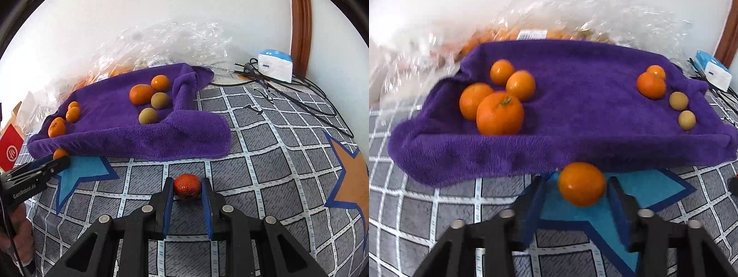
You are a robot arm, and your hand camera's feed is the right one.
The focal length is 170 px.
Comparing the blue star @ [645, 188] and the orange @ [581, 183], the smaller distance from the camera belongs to the orange.
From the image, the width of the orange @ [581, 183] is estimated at 3.1 centimetres.
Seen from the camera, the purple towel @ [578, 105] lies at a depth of 18.3 centimetres.
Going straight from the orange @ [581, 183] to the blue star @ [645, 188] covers 6.5 centimetres.
